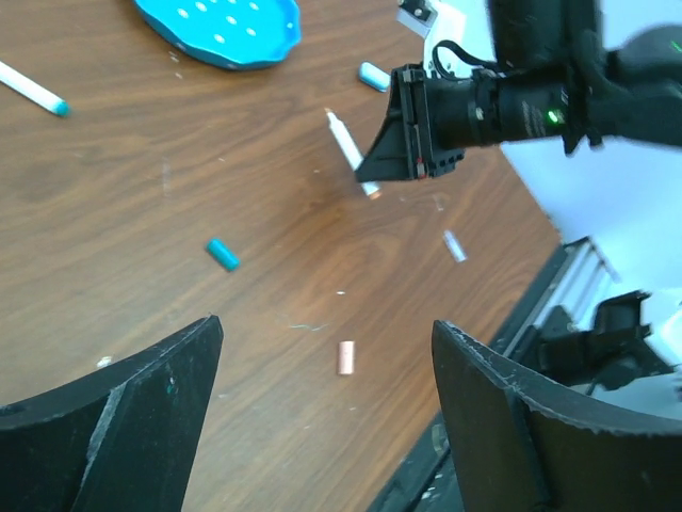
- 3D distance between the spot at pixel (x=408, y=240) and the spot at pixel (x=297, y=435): 10 inches.
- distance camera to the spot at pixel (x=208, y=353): 5 inches.
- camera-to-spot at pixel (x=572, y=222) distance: 29 inches.
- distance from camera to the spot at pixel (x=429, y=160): 14 inches.
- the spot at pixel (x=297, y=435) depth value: 14 inches.
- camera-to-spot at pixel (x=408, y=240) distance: 20 inches.
